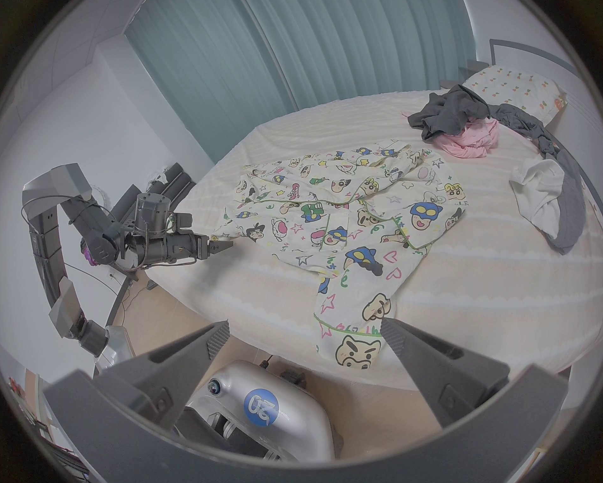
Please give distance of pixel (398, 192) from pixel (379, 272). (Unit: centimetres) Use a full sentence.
The real-world distance between pixel (398, 192) and pixel (379, 272) is approximately 18.7 centimetres.
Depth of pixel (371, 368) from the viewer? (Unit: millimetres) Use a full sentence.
Seen from the camera, pixel (371, 368) lies at a depth of 167 millimetres.
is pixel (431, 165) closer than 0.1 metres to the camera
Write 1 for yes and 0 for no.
0
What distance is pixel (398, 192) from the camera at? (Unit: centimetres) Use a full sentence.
Looking through the camera, pixel (398, 192) is about 28.4 centimetres away.
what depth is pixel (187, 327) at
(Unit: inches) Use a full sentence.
The camera is separated from pixel (187, 327) by 32.8 inches.
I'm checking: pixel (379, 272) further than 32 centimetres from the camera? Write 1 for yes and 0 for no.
0
